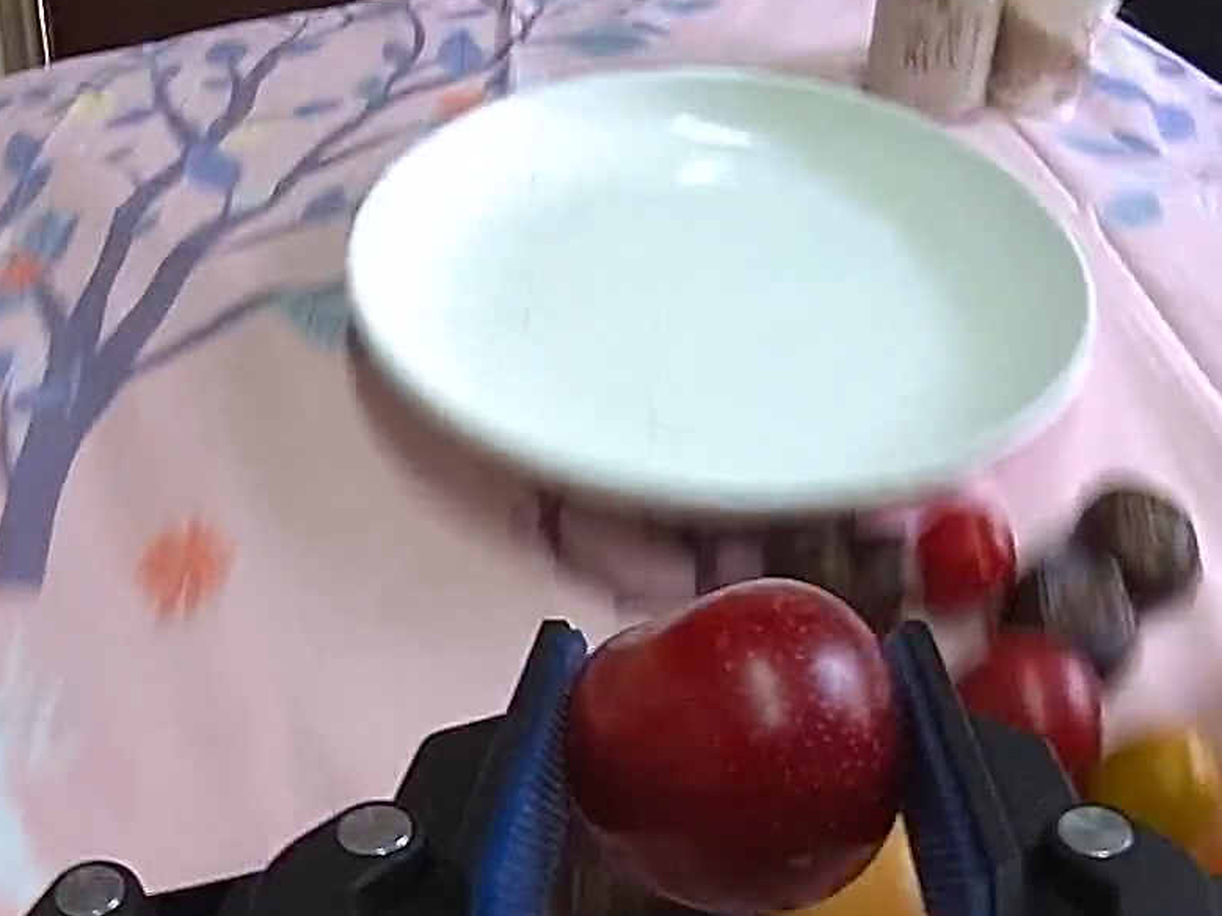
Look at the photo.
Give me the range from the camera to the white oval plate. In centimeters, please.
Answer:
34.8 centimeters, roughly.
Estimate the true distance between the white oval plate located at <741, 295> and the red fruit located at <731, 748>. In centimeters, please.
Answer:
My estimate is 26.7 centimeters.
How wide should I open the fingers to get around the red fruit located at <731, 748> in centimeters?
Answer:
Roughly 3.7 centimeters.
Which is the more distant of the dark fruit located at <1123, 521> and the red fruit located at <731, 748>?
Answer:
Probably the dark fruit.
